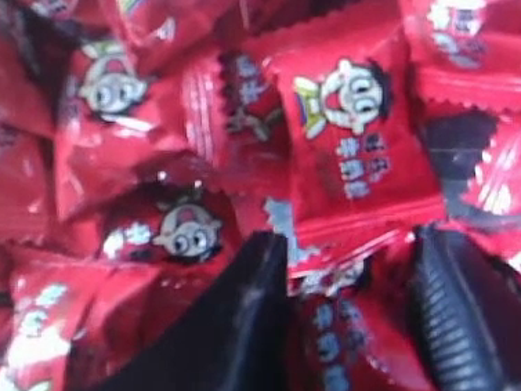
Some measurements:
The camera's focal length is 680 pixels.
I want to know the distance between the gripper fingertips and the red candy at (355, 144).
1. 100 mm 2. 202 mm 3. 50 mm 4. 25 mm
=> 4. 25 mm
